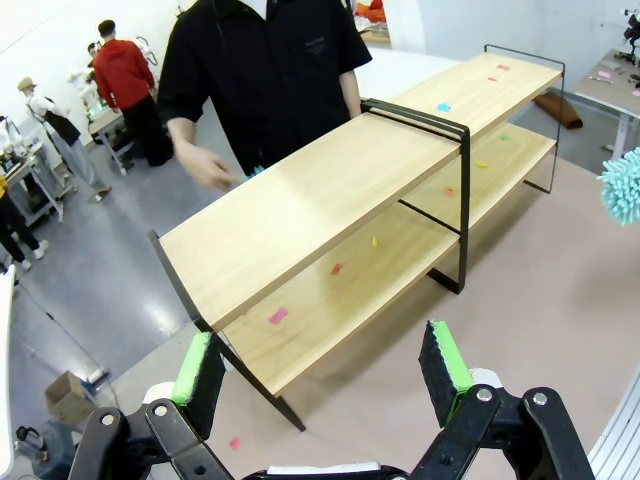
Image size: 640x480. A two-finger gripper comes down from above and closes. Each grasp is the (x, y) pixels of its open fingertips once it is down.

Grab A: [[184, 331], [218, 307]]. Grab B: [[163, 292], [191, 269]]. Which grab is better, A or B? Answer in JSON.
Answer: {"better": "B", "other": "off_balance"}

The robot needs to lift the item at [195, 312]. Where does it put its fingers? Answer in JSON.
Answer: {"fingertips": [[167, 301], [199, 277]]}

